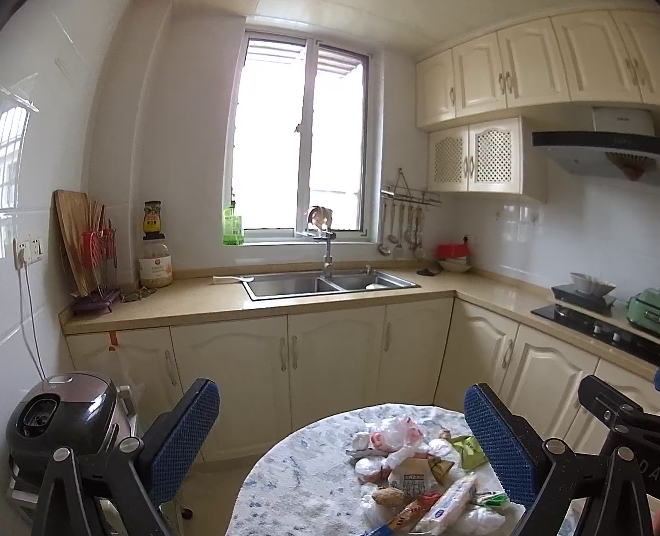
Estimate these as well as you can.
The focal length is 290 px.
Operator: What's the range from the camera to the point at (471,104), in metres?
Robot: The point at (471,104) sits about 1.456 metres away.
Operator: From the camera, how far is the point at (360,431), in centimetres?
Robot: 55.1 centimetres or so.
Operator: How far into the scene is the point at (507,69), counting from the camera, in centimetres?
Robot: I'd estimate 116.2 centimetres.
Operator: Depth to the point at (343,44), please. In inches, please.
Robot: 65.7 inches, roughly.
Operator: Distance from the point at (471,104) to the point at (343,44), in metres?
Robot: 0.959 metres or so.
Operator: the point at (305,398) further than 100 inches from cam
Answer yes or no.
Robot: no
